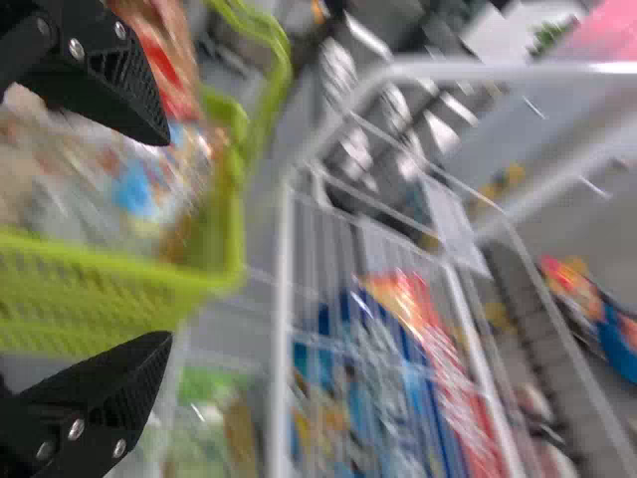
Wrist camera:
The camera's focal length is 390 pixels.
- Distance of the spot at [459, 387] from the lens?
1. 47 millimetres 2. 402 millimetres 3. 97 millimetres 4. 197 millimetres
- 2
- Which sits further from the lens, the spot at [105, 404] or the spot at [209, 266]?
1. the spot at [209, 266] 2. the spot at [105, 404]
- 1
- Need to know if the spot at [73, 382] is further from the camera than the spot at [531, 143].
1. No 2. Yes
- 1
